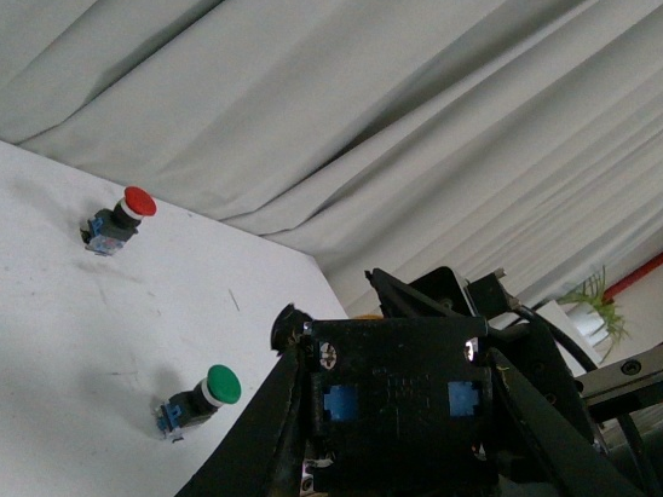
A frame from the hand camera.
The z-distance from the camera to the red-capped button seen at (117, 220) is 501 mm.
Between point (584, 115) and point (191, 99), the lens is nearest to point (191, 99).
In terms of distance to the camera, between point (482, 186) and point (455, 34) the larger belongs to point (482, 186).
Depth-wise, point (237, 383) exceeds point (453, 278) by 226 mm.
